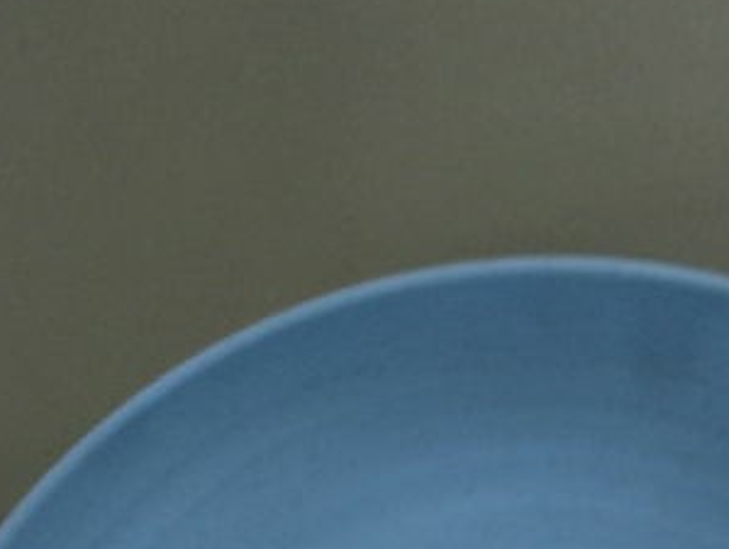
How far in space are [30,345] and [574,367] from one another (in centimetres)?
10.5

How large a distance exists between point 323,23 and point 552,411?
0.09 m

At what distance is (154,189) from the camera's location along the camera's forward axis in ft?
0.73

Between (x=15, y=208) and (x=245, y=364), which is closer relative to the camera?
(x=245, y=364)

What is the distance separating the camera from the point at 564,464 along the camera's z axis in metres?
0.19

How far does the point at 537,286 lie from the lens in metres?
0.18

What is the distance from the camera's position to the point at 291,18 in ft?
0.74

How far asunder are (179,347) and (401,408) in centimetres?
4.8

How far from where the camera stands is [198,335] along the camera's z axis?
0.710ft

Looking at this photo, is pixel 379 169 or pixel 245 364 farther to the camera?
pixel 379 169

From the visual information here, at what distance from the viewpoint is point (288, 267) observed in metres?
0.22

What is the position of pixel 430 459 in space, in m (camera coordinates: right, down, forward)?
(0.012, 0.033, 0.197)

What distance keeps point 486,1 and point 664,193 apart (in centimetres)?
5.0

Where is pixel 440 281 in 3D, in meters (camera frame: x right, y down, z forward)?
(0.012, 0.001, 0.181)

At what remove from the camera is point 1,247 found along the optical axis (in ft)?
0.74

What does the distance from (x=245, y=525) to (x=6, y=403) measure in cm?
5.6

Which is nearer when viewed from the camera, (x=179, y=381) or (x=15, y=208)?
(x=179, y=381)

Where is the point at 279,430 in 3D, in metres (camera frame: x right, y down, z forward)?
(-0.015, 0.027, 0.195)

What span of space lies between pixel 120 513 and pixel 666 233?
10.9 cm

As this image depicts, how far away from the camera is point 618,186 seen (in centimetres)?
20.7

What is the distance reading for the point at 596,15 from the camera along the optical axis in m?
0.21
